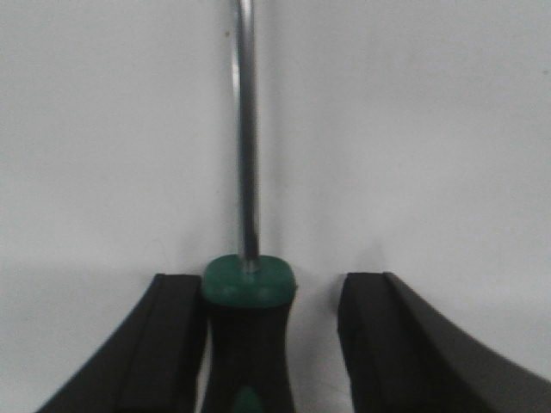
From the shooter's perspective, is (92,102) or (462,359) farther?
(92,102)

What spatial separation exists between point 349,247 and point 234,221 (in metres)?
0.04

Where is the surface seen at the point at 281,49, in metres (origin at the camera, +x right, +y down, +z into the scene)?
(0.002, -0.040, 0.121)

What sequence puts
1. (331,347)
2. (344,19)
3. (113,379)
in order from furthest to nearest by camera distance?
(331,347)
(344,19)
(113,379)

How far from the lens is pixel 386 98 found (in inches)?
4.83

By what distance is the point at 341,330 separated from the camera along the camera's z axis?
0.12m

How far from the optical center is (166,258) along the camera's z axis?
136 mm

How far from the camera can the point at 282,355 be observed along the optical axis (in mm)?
101

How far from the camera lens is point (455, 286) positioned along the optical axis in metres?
0.13

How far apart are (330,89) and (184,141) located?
4.5 cm

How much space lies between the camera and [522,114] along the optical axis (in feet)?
0.40

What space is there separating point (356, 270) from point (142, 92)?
8.4 cm

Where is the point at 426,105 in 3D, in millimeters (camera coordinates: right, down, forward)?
(43, -25, 122)

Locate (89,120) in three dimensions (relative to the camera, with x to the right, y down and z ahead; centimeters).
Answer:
(-5.5, -2.2, 12.8)

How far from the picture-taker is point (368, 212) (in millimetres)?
130

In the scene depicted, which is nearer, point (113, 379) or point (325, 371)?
point (113, 379)

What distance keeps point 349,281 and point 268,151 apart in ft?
0.14

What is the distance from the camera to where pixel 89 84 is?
126 mm

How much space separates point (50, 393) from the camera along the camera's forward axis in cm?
15.0

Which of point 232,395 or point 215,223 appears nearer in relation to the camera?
point 232,395

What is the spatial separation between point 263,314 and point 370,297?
2.7 centimetres

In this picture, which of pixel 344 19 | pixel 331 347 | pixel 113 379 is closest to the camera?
pixel 113 379
